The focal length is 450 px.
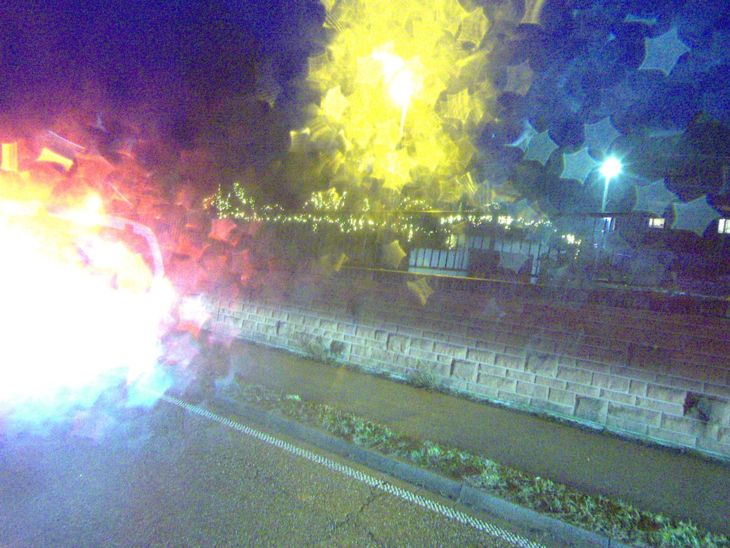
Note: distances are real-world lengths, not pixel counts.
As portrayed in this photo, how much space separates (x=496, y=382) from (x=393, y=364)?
5.39 ft

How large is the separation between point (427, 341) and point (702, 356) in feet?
11.2

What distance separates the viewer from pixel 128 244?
4.21 m

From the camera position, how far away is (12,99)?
3315 mm

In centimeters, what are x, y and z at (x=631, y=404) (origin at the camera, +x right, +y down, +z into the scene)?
(329, 155, 561)

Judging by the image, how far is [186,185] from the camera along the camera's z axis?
125 feet

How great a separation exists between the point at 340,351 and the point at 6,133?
5.56 meters

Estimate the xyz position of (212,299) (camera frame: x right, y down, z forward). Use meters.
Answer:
(-3.31, 0.53, 9.66)

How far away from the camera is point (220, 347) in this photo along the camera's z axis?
363 inches

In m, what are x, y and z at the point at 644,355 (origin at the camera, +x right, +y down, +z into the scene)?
(3.44, 0.97, 5.59)

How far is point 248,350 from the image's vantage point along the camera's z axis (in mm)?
8747

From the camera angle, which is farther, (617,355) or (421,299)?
(421,299)

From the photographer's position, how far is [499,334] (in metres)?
6.50

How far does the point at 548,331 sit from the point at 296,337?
4.37 m

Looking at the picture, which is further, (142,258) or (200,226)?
(200,226)

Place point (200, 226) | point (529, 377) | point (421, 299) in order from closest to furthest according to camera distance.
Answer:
1. point (529, 377)
2. point (421, 299)
3. point (200, 226)

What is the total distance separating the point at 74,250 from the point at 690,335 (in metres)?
6.56

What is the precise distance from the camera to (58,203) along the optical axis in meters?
3.65

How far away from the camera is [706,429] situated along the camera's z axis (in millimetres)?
5194

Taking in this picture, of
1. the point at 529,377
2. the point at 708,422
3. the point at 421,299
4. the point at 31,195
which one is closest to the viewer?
the point at 31,195

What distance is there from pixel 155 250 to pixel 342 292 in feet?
13.0

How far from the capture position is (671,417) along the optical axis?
539 cm

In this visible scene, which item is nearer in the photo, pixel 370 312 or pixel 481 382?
pixel 481 382
